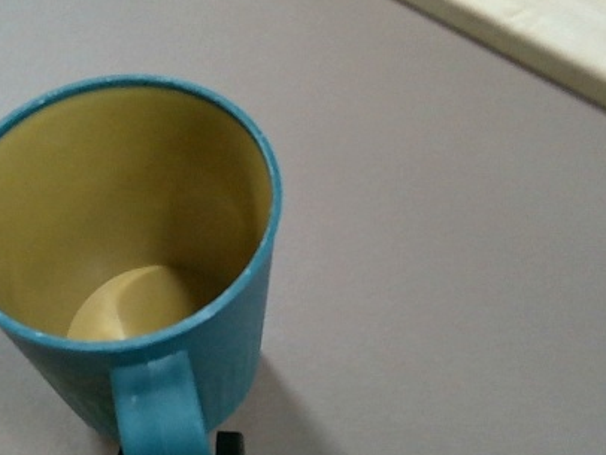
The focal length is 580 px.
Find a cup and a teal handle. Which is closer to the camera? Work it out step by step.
Cup: pixel (111, 218), depth ≈ 20.0 cm
Teal handle: pixel (161, 427), depth ≈ 11.9 cm
Depths: 11.9 < 20.0
Closer to the camera: teal handle
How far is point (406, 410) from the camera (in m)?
0.224
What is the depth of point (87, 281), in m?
0.218
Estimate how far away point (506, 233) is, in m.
0.258
